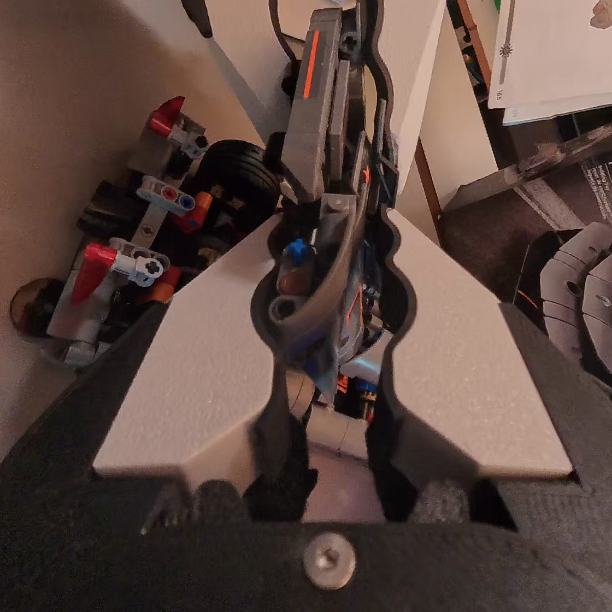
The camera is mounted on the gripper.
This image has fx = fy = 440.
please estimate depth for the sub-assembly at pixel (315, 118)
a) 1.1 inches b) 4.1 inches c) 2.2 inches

b

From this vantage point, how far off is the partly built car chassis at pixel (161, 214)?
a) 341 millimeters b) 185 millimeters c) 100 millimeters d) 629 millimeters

b

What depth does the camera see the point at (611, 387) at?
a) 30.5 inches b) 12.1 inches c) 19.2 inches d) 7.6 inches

b

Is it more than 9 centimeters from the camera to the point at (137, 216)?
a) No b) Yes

b

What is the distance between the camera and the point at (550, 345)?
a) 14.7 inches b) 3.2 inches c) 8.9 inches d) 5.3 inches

b

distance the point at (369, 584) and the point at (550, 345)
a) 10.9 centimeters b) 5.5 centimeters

b

